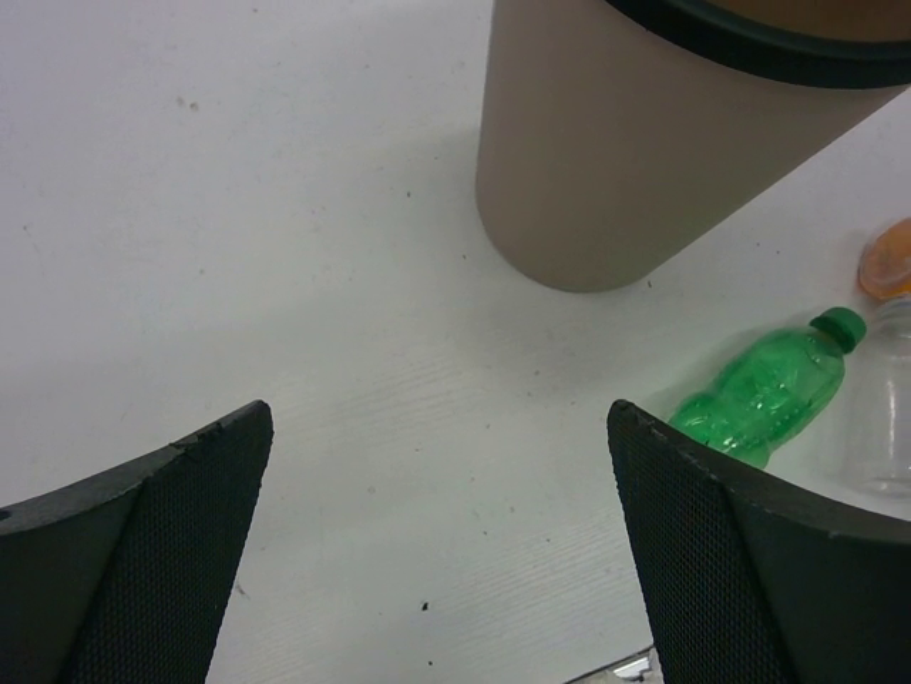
Which is safer from a crop that removes the top part of the photo, the orange cap at [888, 257] or the green bottle at [760, 401]?
[a] the orange cap
[b] the green bottle
-> [b]
Compared with panning left, does panning the camera right carry more or less chance of the green bottle at [760, 401] blocking the middle of the view?
[a] more
[b] less
-> [a]
If the photo were read like a map with north at the top, which of the orange cap at [888, 257] or the green bottle at [760, 401] would be further north?
[a] the green bottle
[b] the orange cap
-> [b]
If the camera rolled a half turn around its lens axis, which side of the image would the orange cap at [888, 257] be on, right or left?
[a] left
[b] right
-> [a]
Turned upside down, would this picture show the green bottle at [760, 401] on the gripper's left?
[a] no
[b] yes
-> [b]
